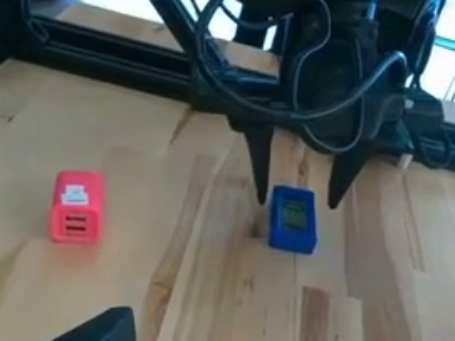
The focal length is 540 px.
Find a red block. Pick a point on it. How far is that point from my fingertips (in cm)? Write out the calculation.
Where the fingertips would meet: pixel (312, 323), depth ≈ 10.9 cm
Red block: pixel (79, 183), depth ≈ 37.4 cm
Forward = object depth − fingertip depth = 37.4 − 10.9 = 26.5 cm
Right of the fingertips ≈ -13.5 cm
Down from the fingertips ≈ -5.1 cm
Distance = √(forward² + right² + down²) = √(26.5² + (-13.5)² + (-5.1)²) = 30.2 cm
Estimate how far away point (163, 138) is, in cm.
50.2
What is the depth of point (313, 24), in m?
0.344
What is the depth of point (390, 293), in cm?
41.4
